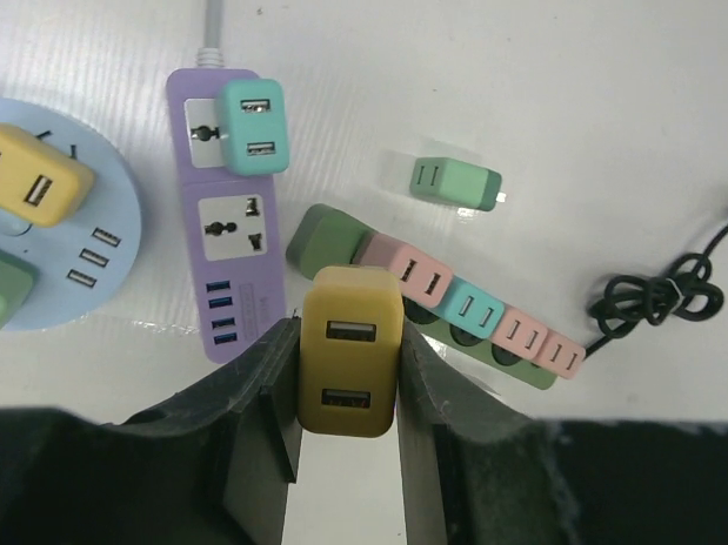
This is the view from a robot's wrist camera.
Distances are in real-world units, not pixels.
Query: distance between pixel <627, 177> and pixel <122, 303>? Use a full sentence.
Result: The estimated distance from pixel <122, 303> to pixel <627, 177> is 16.1 inches.
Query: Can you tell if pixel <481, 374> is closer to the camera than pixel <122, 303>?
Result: No
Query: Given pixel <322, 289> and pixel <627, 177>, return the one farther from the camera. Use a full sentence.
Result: Of pixel <322, 289> and pixel <627, 177>, the camera is farther from pixel <627, 177>.
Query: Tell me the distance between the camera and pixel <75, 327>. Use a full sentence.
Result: Seen from the camera, pixel <75, 327> lies at a depth of 10.1 inches.
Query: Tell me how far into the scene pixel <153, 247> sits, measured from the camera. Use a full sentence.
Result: From the viewpoint of this photo, pixel <153, 247> is 10.4 inches away.
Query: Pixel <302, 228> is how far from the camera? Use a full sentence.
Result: The camera is separated from pixel <302, 228> by 11.4 inches.
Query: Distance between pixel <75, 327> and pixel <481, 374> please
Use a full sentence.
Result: distance from pixel <75, 327> to pixel <481, 374> is roughly 11.6 inches
